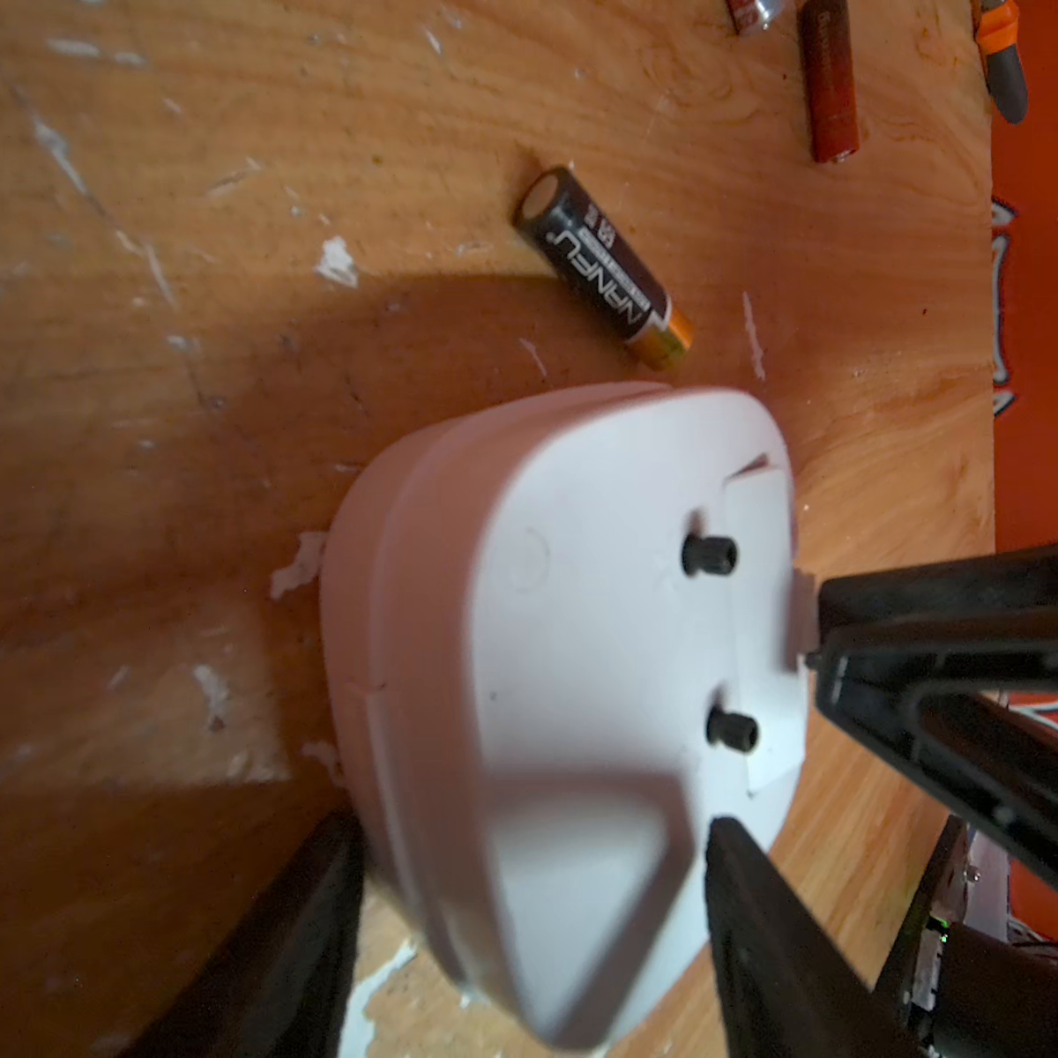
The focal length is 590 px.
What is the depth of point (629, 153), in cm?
14.3
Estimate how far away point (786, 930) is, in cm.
6.9
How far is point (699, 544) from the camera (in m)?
0.096
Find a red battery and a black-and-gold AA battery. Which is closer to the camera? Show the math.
Red battery: at (828, 56), depth ≈ 20.2 cm
Black-and-gold AA battery: at (563, 222), depth ≈ 11.2 cm
Depths: 11.2 < 20.2
Closer to the camera: black-and-gold AA battery
